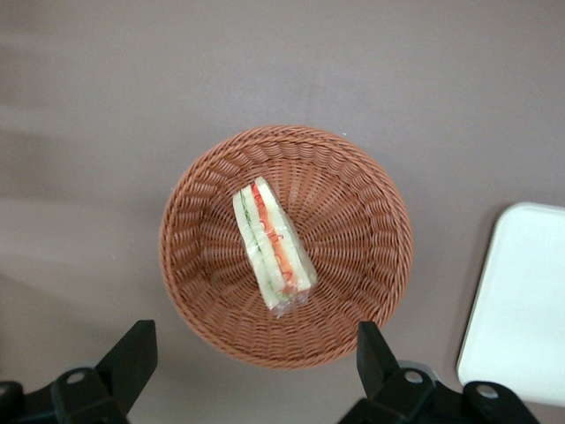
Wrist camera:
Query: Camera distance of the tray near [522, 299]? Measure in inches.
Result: 17.9 inches
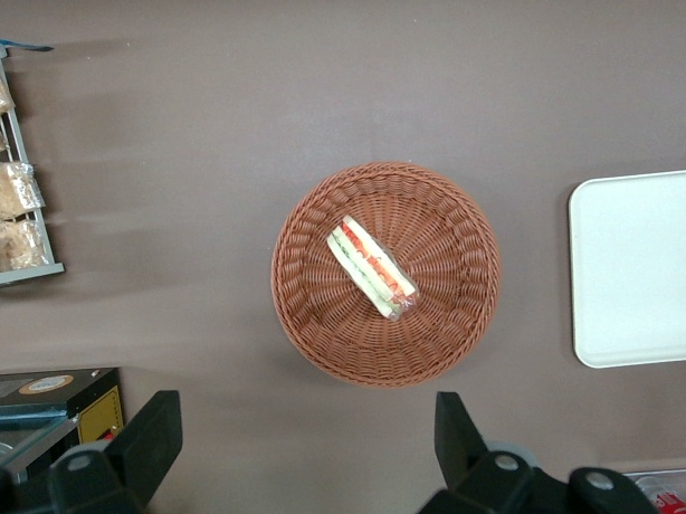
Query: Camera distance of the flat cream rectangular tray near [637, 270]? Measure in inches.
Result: 23.6 inches
